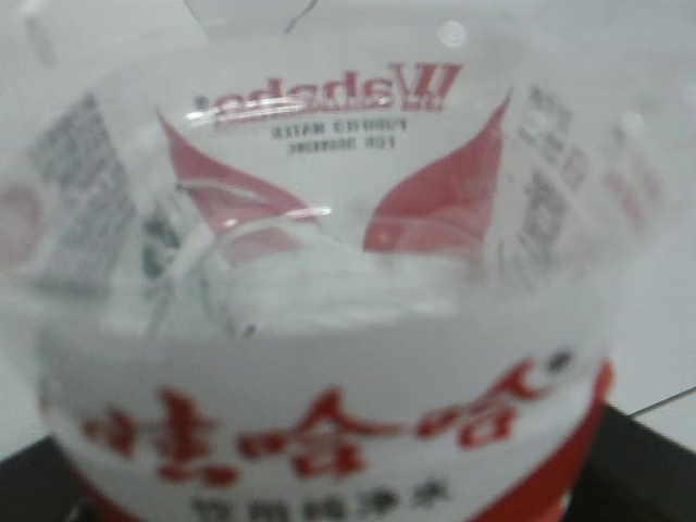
Prompt: Where along the depth axis is the spot at [623, 430], counting from the camera? [centimeters] Just the number.
Response: 7.4

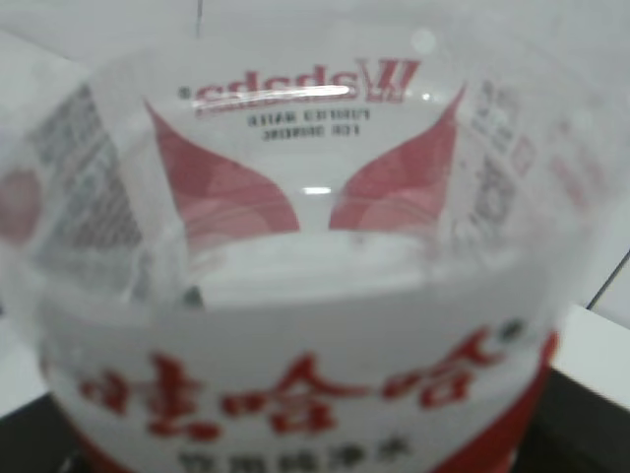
Prompt: Where along the depth axis is the spot at [616, 305], counting from the camera? [centimeters] Just the number.
Response: 38.2

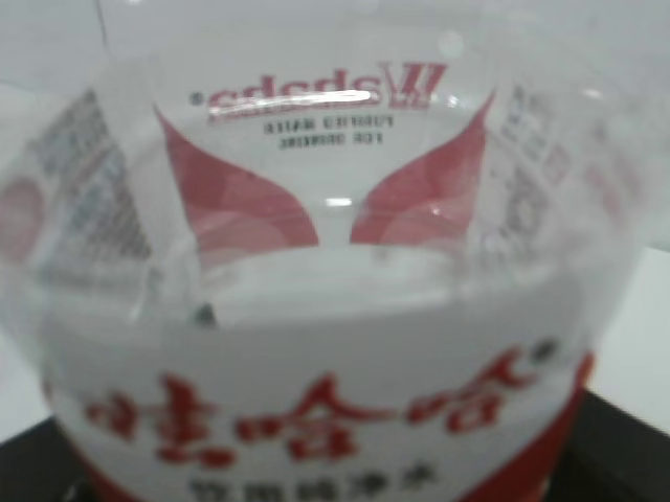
Prompt: Where along the depth axis is the spot at [497, 287], counting from the camera? [centimeters] Just the number.
Response: 24.2

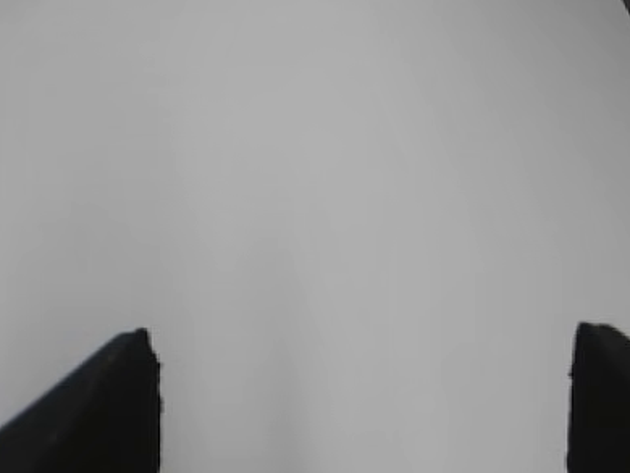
Prompt: Where along the depth axis is the spot at [344, 134], counting from the camera? [centimeters] Just the number.
Response: 46.0

